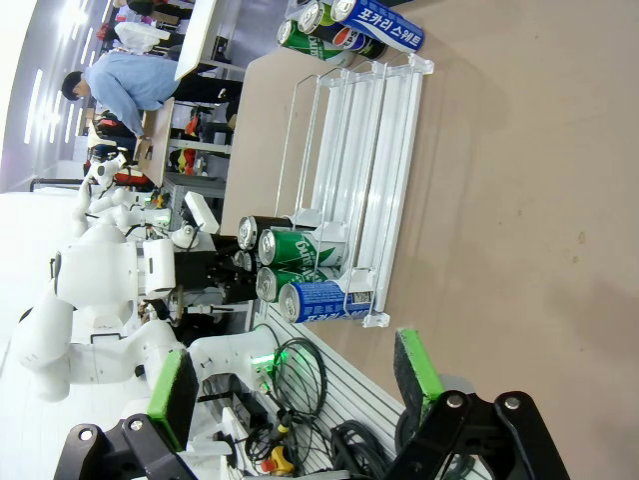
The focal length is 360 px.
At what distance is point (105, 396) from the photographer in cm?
223.6

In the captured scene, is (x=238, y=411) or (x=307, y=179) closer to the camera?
(x=307, y=179)

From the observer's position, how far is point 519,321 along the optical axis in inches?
13.69

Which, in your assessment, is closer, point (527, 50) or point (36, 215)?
point (527, 50)

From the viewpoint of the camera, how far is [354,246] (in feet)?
1.849

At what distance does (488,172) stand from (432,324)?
0.665 ft

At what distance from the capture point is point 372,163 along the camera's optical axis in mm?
539

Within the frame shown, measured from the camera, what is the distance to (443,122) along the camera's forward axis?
0.435 meters

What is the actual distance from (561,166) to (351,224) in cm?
33.4

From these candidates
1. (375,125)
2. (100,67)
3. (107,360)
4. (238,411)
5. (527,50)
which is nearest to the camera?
(527,50)

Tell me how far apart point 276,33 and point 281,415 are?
10.501 feet

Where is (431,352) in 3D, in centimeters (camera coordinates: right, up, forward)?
(14.6, -13.6, 44.4)

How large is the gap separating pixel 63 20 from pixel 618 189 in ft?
21.439

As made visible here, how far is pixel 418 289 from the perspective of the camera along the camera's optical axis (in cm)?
46.7

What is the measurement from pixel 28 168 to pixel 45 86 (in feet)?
4.148

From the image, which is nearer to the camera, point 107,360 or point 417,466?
point 417,466

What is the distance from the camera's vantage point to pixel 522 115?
0.343 meters

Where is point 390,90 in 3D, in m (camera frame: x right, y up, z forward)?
(0.107, 0.237, 0.506)

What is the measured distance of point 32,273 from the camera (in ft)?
8.626

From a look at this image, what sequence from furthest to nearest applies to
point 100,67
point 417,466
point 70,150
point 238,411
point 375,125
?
point 70,150 → point 100,67 → point 238,411 → point 375,125 → point 417,466

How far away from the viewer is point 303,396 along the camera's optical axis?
956mm

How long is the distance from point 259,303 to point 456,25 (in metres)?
1.011

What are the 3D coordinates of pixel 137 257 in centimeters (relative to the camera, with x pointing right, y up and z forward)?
(-25.3, -1.3, 46.0)
